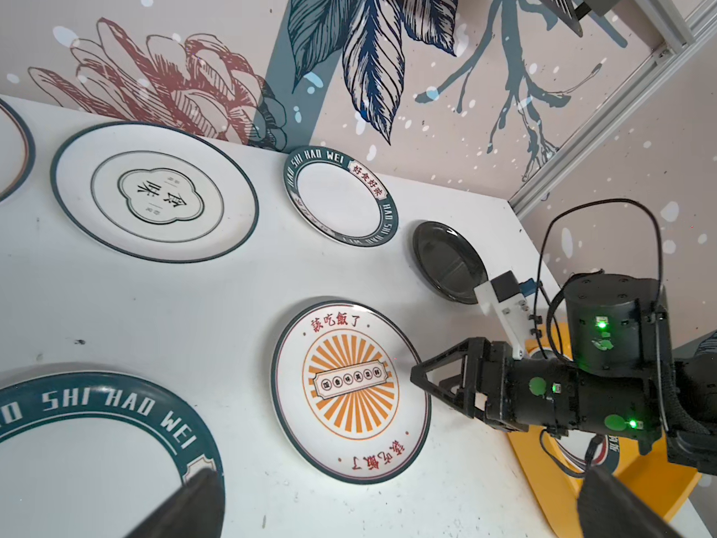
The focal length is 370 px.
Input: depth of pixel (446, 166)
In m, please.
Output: 0.73 meters
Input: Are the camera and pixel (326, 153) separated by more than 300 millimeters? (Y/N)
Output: Y
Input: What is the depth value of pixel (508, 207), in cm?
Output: 86 centimeters
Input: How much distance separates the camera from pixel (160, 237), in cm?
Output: 39 centimeters
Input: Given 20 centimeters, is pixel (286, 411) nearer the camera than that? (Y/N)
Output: N
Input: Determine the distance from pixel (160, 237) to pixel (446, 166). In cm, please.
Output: 53 centimeters
